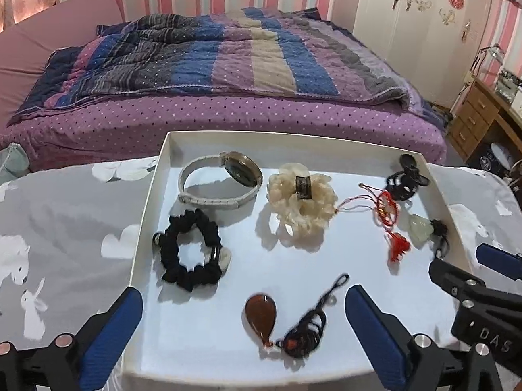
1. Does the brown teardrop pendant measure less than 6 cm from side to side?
yes
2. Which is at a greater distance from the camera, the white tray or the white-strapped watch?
white-strapped watch
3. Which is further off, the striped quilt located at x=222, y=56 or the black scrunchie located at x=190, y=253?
striped quilt
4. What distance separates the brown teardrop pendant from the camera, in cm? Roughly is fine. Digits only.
18
